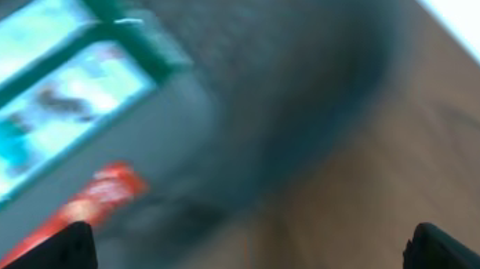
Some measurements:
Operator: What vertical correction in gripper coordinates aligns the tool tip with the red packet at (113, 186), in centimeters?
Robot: down by 17.5 centimeters
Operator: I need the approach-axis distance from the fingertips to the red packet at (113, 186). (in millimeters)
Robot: 240 millimeters
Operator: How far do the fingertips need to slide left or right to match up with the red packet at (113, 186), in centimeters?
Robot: left by 11.6 centimeters
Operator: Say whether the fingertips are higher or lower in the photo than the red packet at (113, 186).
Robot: lower
